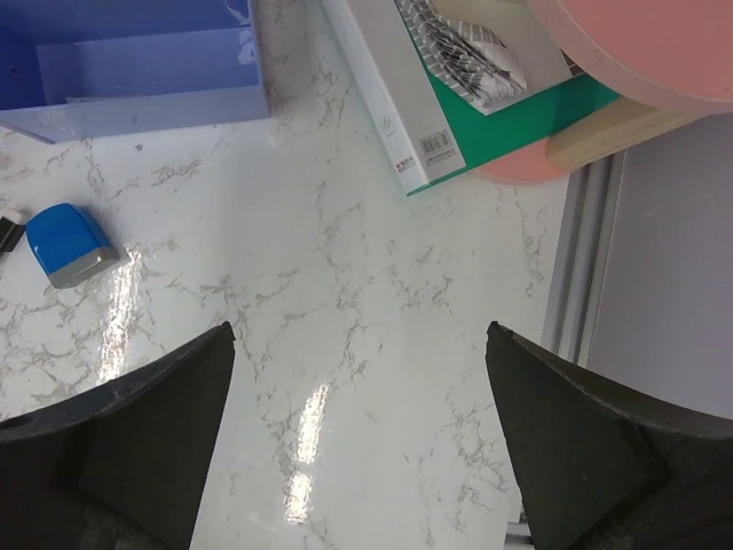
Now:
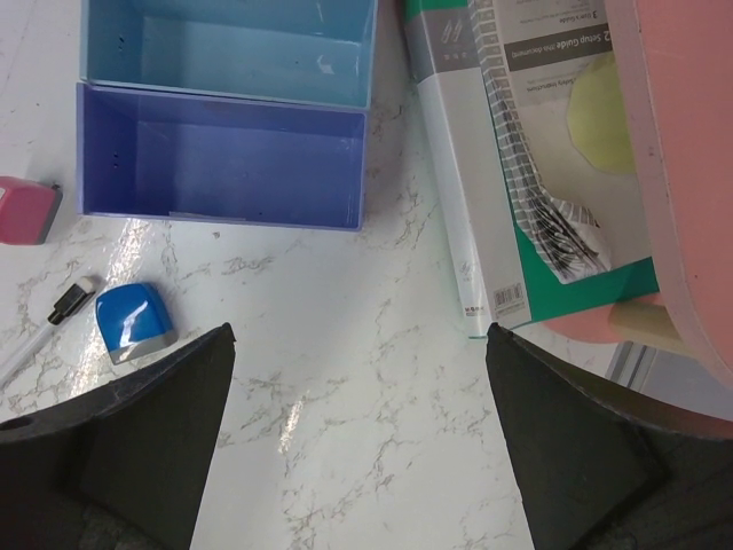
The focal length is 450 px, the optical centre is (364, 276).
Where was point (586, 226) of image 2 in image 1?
[491, 45]
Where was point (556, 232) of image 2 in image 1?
[460, 55]
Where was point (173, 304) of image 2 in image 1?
[108, 224]
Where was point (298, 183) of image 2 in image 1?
[209, 82]
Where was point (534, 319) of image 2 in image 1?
[469, 165]
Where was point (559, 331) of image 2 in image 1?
[500, 175]
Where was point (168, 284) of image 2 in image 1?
[100, 206]
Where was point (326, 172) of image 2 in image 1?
[235, 65]
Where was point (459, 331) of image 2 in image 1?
[402, 201]
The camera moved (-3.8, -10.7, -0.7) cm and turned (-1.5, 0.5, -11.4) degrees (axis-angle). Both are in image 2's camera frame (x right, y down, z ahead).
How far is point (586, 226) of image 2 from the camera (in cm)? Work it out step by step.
Same point in image 1: (491, 45)
Lens distortion: small
Corrected for the turn = (491, 45) rotated by (1.5, -0.5, 11.4) degrees = (533, 60)
Shift in y = 60 - 226 = -166 px
Pixels from centre = 60 - 276 = -216 px
Depth = (focal length * move down - pixels from centre * move ahead) / shift = (450 * (-10.7) - (-216) * (-0.7)) / (-166) = (-4815 - 151.2) / (-166) = -4966.2 / (-166) = 29.9 cm
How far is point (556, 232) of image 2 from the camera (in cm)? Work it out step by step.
Same point in image 1: (460, 55)
Lens distortion: small
Corrected for the turn = (460, 55) rotated by (1.5, -0.5, 11.4) degrees = (500, 64)
Shift in y = 64 - 232 = -168 px
Pixels from centre = 64 - 276 = -212 px
Depth = (focal length * move down - pixels from centre * move ahead) / shift = (450 * (-10.7) - (-212) * (-0.7)) / (-168) = (-4815 - 148.4) / (-168) = -4963.4 / (-168) = 29.5 cm
